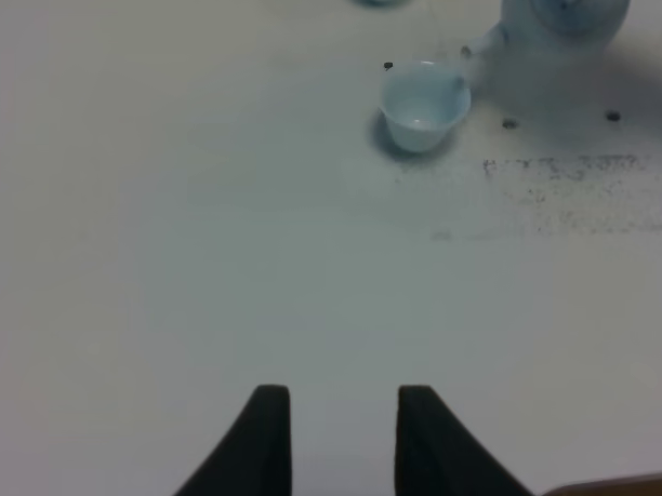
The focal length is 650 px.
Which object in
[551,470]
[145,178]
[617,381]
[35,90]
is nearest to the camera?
[551,470]

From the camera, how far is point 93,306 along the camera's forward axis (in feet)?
1.20

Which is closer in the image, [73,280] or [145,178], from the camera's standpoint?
[73,280]

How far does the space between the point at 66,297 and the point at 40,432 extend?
2.97 inches

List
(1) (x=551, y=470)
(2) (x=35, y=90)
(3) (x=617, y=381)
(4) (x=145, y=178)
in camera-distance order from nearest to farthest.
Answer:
(1) (x=551, y=470), (3) (x=617, y=381), (4) (x=145, y=178), (2) (x=35, y=90)

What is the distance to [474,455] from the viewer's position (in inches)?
3.69

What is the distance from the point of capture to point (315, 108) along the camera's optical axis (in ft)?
1.47

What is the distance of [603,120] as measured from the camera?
0.45 meters

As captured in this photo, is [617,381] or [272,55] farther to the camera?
[272,55]

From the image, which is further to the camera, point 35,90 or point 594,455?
point 35,90

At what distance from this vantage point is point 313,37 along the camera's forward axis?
485mm

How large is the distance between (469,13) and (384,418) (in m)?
0.32

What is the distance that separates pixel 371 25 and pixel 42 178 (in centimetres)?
25.6

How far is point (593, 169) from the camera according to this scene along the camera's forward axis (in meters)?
0.42

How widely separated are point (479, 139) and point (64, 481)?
31.4 cm

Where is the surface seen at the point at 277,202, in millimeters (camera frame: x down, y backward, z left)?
(-28, -406, 33)

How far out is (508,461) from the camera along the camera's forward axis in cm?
32.6

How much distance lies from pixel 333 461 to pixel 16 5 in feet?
1.34

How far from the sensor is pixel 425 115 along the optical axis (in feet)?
1.41

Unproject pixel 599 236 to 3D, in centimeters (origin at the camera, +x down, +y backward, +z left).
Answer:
(-0.7, -39.7, -16.1)

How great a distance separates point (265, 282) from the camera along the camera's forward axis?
37.7cm

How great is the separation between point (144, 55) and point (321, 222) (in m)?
0.19

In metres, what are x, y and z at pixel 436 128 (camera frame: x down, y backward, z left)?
(-0.072, -0.392, -0.063)
